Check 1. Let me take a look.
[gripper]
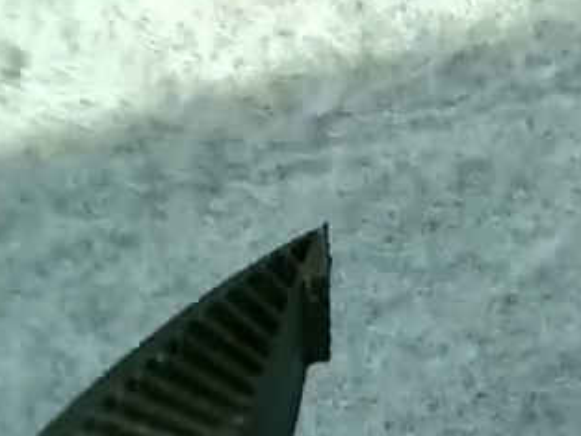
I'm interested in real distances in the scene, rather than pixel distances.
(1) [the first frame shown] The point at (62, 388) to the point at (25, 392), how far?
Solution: approximately 10 millimetres
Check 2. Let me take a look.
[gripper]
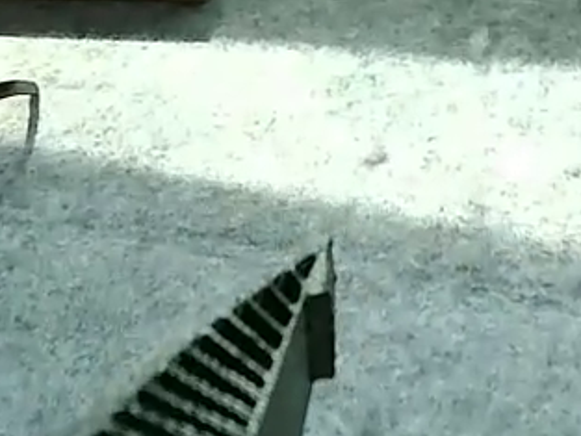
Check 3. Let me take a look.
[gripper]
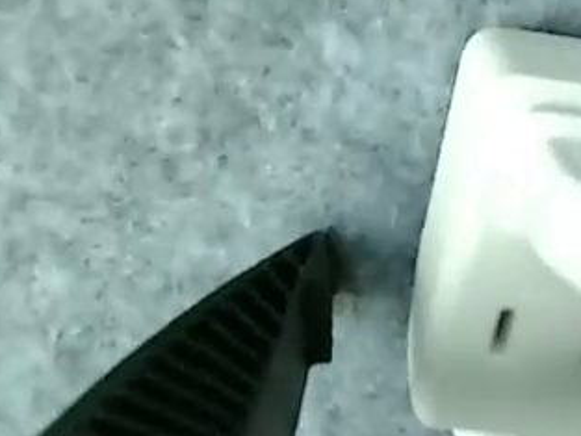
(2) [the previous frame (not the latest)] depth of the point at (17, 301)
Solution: approximately 254 millimetres
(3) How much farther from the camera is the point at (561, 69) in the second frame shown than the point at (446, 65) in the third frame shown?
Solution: 169 millimetres
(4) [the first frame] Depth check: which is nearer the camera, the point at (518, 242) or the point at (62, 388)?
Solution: the point at (518, 242)
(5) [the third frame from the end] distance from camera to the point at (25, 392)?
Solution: approximately 222 millimetres
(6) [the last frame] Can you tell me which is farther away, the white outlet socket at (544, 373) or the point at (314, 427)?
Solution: the point at (314, 427)
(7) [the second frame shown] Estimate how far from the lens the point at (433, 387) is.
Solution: approximately 211 millimetres
